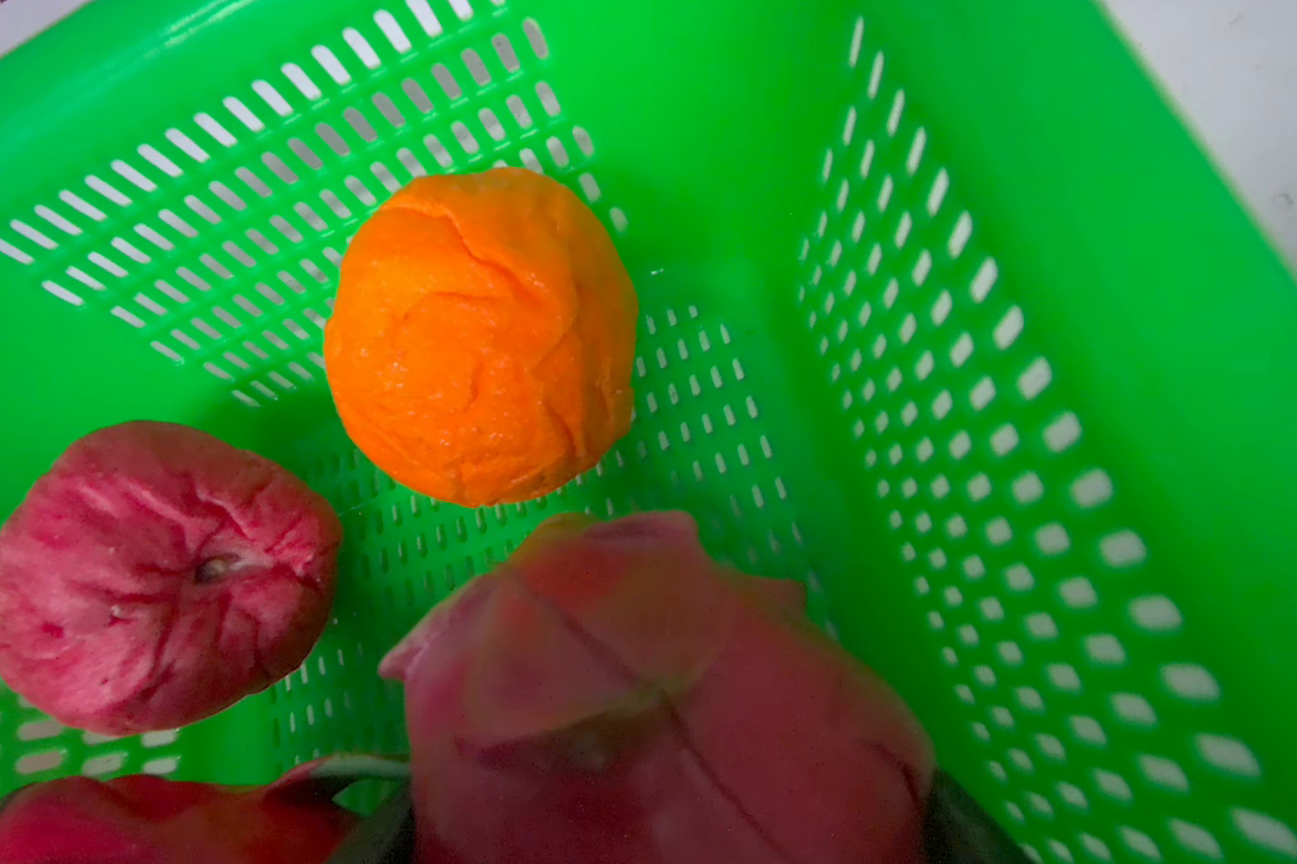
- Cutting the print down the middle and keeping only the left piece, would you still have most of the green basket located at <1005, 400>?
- no
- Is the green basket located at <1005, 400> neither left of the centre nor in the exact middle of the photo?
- yes
